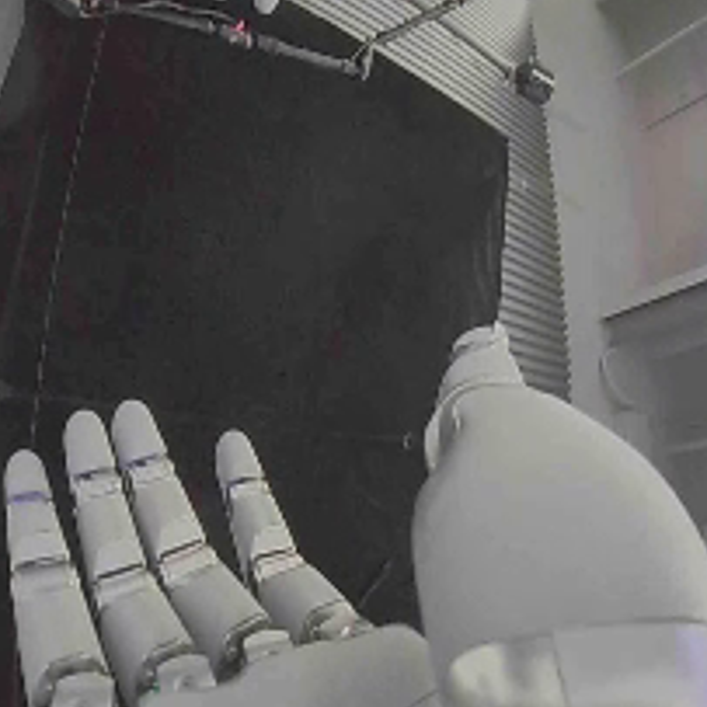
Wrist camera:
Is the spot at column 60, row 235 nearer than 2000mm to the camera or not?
yep
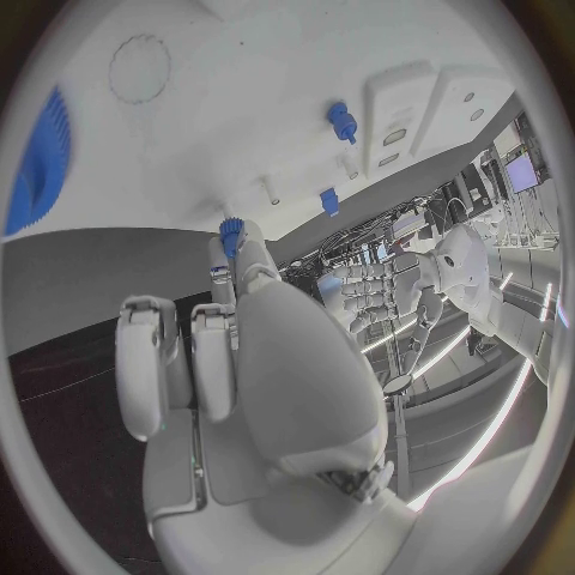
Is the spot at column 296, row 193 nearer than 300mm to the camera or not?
yep
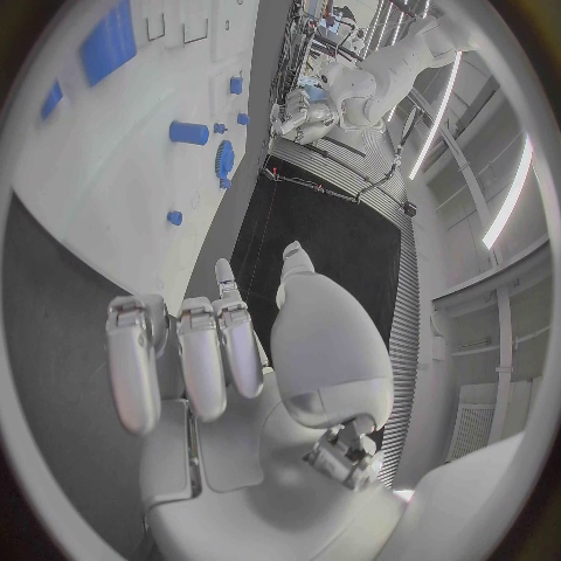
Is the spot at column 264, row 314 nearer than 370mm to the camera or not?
nope
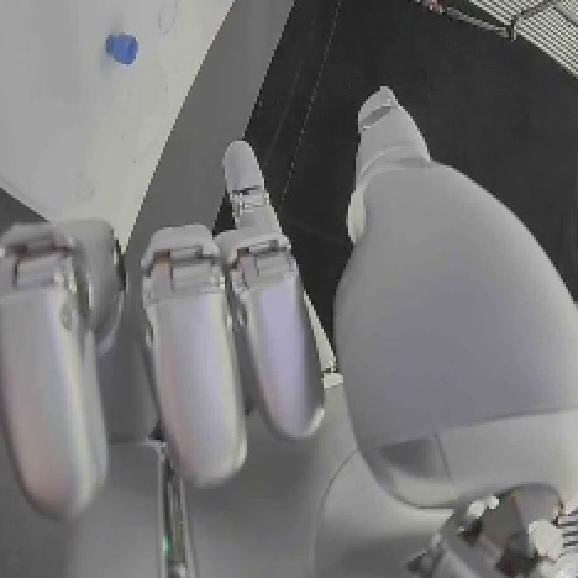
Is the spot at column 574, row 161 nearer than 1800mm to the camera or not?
yep
